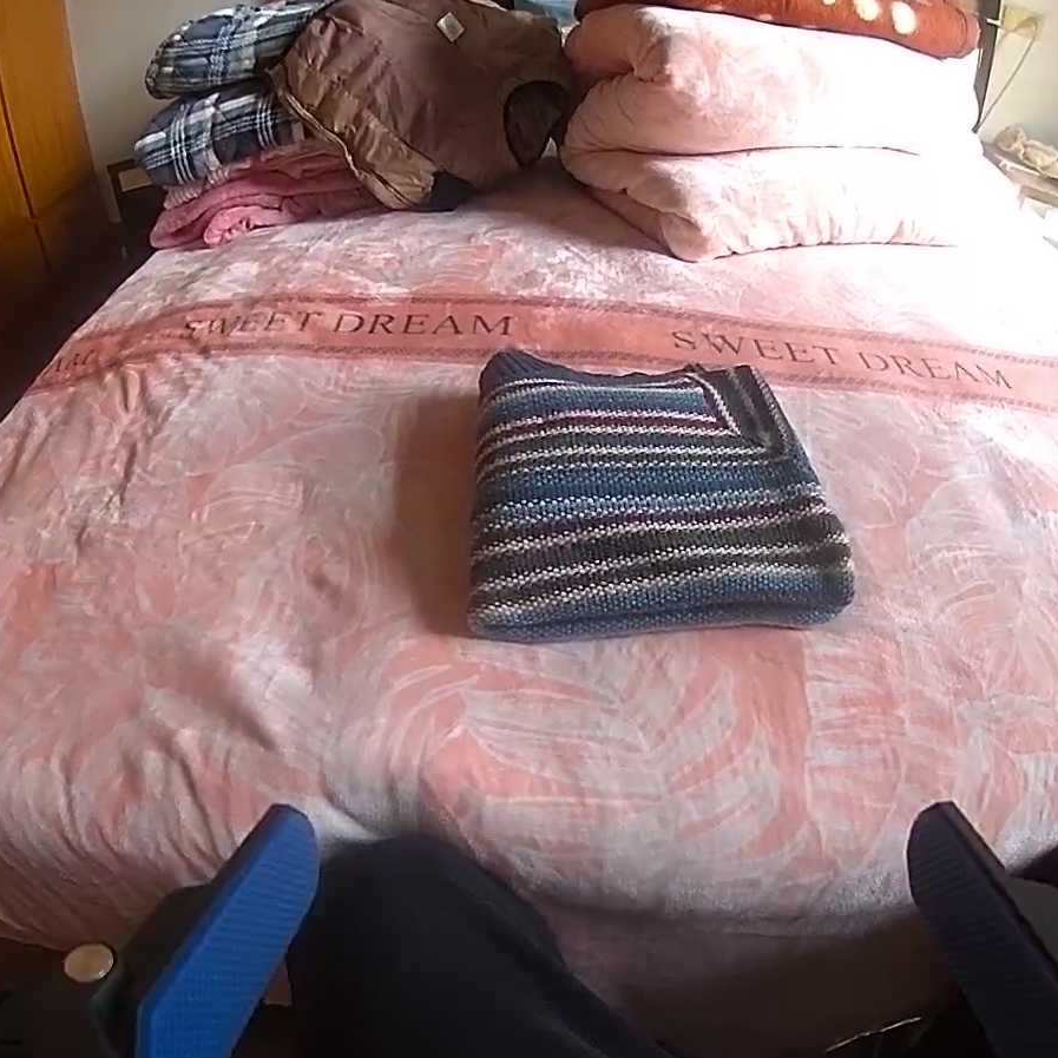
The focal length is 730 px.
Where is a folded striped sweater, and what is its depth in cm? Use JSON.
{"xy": [651, 499], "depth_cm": 51.5}
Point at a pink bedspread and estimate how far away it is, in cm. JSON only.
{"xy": [162, 593], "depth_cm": 50.2}
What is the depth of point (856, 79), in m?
0.77
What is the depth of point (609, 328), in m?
0.77
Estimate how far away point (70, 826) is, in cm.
38.7
